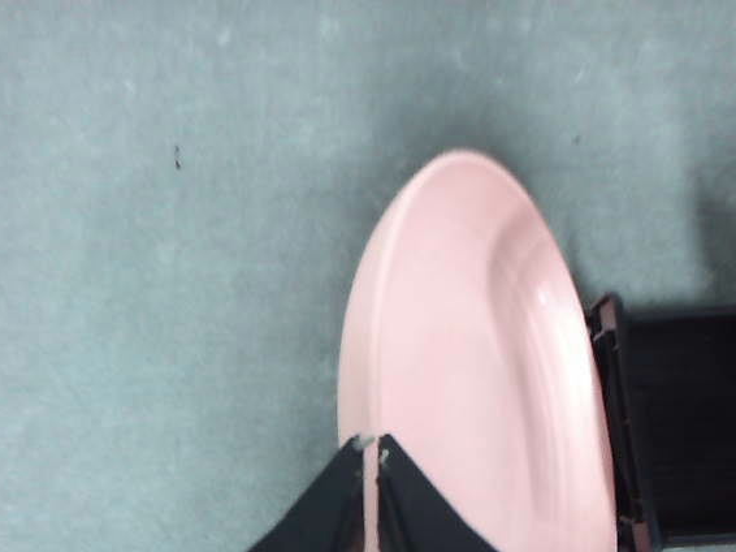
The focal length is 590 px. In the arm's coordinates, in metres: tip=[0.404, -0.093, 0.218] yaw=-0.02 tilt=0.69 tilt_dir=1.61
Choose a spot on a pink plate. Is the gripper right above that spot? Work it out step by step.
Pink plate: pixel (479, 392)
Where the gripper would land: (393, 491)
Offset right in the picture ≈ 0.038 m
Offset up in the picture ≈ 0.037 m
Picture right, in the arm's axes = (cos(yaw), sin(yaw)) = (cos(-0.02), sin(-0.02)) = (1.000, -0.020)
Picture up, in the arm's axes = (-sin(yaw), cos(yaw)) = (0.020, 1.000)
Move = offset right × picture right + offset up × picture up = 0.038 × (1.000, -0.020) + 0.037 × (0.020, 1.000) = (0.039, 0.036) m
Target = tip + move = (0.404, -0.093) + (0.039, 0.036) = (0.443, -0.057) m
Distance to move = √(0.039² + 0.036²) = 0.053 m
Lined up (within 0.02 m)? 0.053 ≥ 0.02, so no
